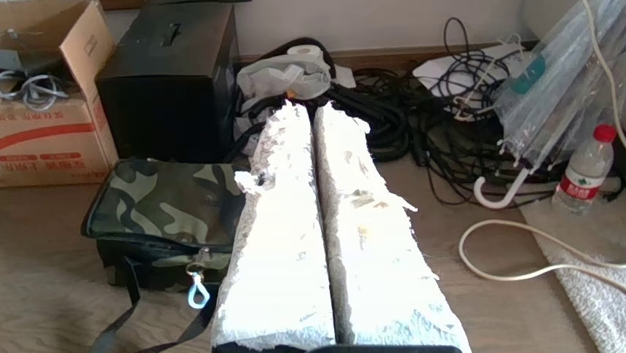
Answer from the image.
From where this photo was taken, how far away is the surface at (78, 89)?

36.8 inches.

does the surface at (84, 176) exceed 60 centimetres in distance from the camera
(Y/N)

Y

